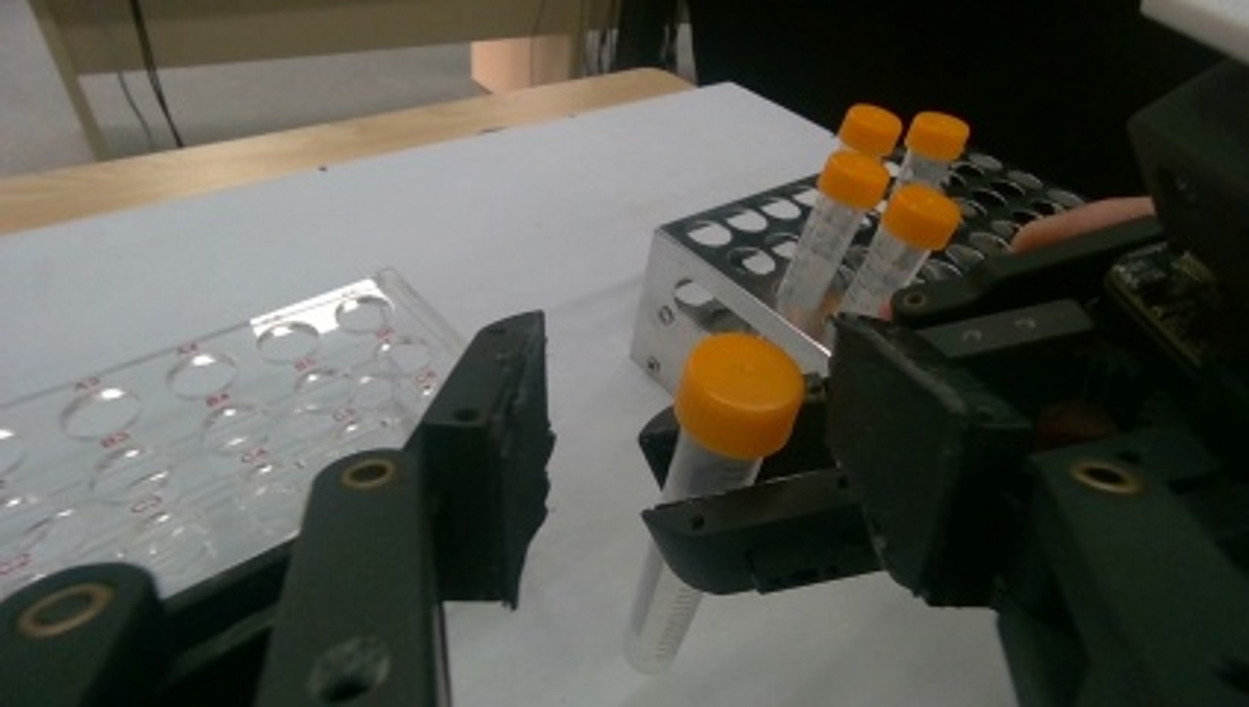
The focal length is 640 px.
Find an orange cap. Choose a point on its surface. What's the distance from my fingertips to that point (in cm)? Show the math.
Where the fingertips would meet: at (678, 395), depth ≈ 11.4 cm
Orange cap: at (740, 390), depth ≈ 10.7 cm
Forward = object depth - fingertip depth = 10.7 - 11.4 = -0.7 cm
Right of the fingertips ≈ 1.0 cm
Down from the fingertips ≈ -0.1 cm
Straight-line distance = √(forward² + right² + down²) = √((-0.7)² + 1.0² + (-0.1)²) = 1.2 cm
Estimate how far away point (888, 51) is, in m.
1.08
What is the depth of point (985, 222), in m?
0.31
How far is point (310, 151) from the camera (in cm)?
45.4
